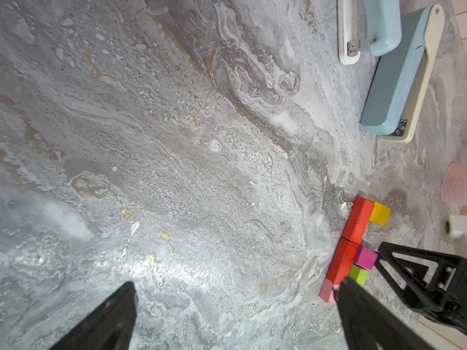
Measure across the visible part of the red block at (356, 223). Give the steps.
Actual span ≈ 5.9 cm
Opposite edges: (350, 240), (366, 199)
Span in the image = √((366 − 350)² + (240 − 199)²) = 44 px
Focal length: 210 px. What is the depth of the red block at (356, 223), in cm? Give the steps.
Depth = focal length × actual span / span in the image = 210 × 5.9 / 44 = 28.2 cm
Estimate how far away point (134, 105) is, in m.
0.14
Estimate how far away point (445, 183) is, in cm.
47.1
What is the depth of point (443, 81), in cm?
37.7
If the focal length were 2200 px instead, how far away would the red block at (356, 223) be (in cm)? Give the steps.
Depth = focal length × actual span / span in the image = 2200 × 5.9 / 44 = 295.0 cm
